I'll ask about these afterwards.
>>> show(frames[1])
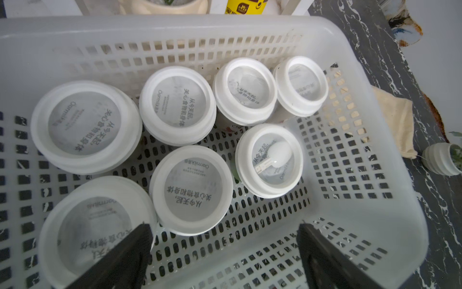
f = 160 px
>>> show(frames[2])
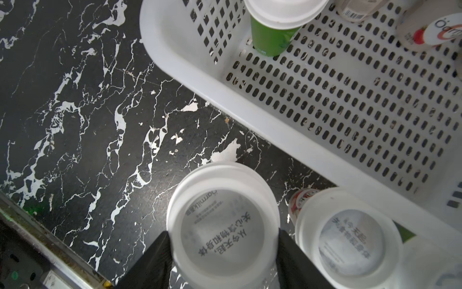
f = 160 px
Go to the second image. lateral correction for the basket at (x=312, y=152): 2.0 inches right
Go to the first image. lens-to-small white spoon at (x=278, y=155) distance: 6.6 inches
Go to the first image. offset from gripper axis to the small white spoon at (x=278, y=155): 2.1 inches right, then 0.0 inches up
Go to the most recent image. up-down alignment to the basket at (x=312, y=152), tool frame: 1.7 inches up
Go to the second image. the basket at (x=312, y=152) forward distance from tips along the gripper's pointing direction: 0.9 inches
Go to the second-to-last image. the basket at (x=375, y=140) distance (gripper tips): 7.8 inches
